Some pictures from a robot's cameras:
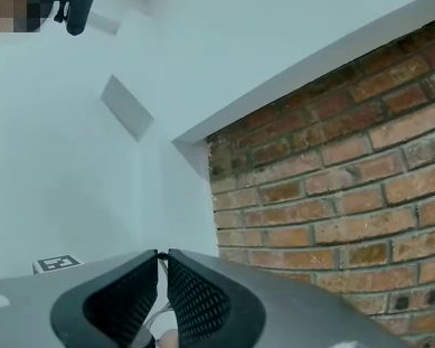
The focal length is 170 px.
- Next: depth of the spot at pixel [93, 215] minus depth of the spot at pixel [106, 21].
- roughly -0.151 m
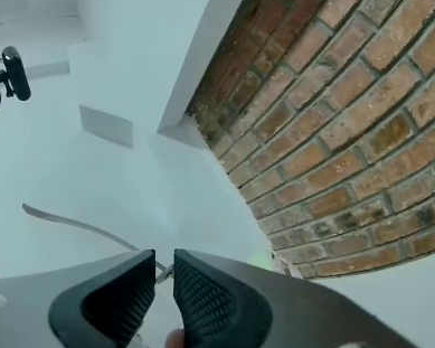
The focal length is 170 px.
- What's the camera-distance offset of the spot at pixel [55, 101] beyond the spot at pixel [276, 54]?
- roughly 0.183 m
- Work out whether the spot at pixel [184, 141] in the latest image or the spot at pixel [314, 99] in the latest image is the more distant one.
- the spot at pixel [184, 141] in the latest image
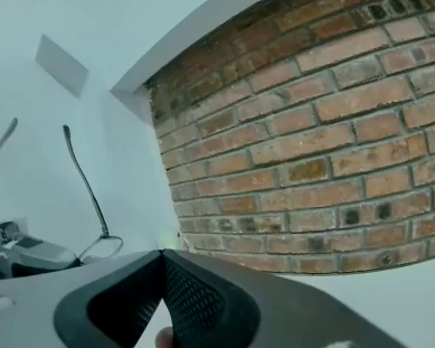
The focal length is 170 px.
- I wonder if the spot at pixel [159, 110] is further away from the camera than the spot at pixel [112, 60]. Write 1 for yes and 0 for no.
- 1
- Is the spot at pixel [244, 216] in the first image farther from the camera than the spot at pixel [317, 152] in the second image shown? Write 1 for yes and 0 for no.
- 1
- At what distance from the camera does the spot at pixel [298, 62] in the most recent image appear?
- roughly 0.355 m
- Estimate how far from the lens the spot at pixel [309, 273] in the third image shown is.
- roughly 0.414 m
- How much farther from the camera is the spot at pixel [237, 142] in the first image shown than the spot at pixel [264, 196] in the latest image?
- 0.127 m
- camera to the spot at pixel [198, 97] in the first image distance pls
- roughly 0.467 m
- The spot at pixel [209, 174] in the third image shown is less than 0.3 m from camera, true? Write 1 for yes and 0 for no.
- 0
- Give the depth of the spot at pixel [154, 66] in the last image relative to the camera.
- roughly 0.428 m
